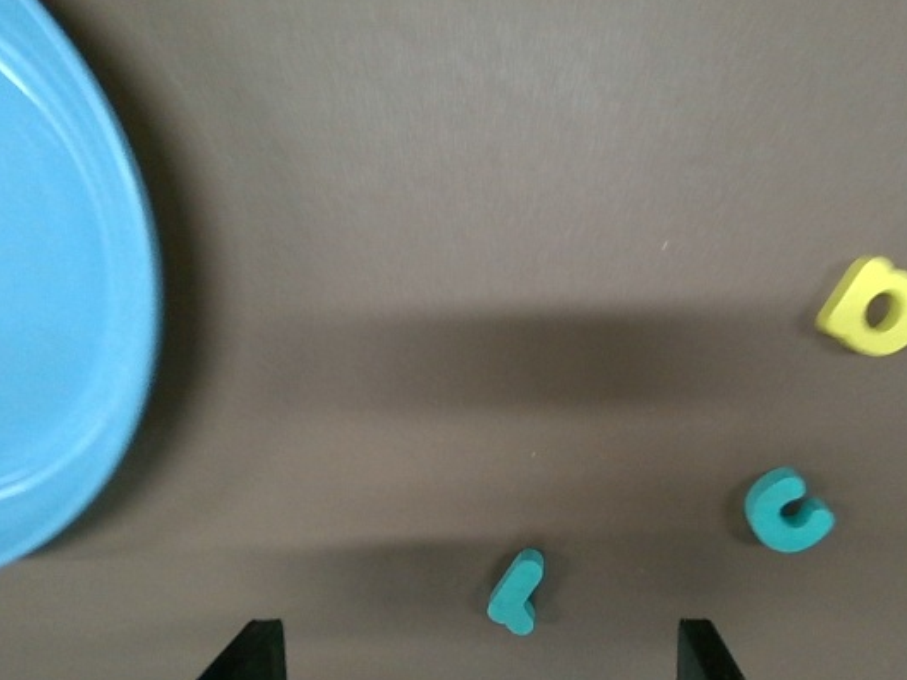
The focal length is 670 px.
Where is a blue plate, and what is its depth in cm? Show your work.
Location: (64, 256)
Opposite edges: (65, 38), (65, 526)
Size in the image = 526 - 38 = 488 px
Physical size ~ 13.1 cm
Depth = focal length * physical size / size in the image = 670 * 13.1 / 488 = 18.0 cm
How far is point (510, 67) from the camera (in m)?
0.183
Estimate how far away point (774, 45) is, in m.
0.179
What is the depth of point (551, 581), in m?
0.217
